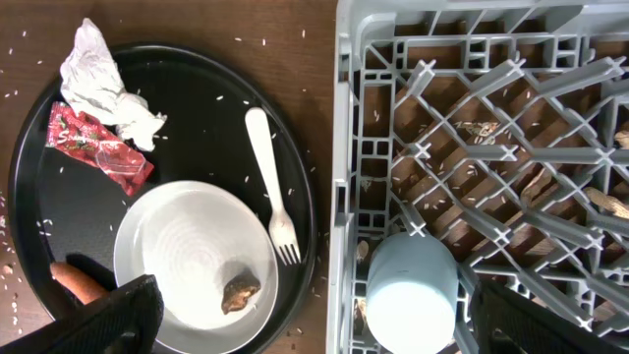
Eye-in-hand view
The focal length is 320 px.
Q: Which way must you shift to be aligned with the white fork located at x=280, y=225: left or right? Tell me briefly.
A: From what I can see, left.
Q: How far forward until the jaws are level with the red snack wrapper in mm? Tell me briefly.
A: 260 millimeters more.
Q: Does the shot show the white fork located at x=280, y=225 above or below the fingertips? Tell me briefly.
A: The white fork located at x=280, y=225 appears above the fingertips in the shot.
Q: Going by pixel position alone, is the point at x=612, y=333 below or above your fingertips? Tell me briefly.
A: In the image, the point at x=612, y=333 is below the fingertips.
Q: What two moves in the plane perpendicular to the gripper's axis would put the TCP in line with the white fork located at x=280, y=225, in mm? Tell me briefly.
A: It's 32 millimeters left and 103 millimeters down.
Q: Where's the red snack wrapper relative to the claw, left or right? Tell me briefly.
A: Going by the photo, left.
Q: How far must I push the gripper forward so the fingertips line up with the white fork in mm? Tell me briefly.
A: About 193 millimeters, forward only.
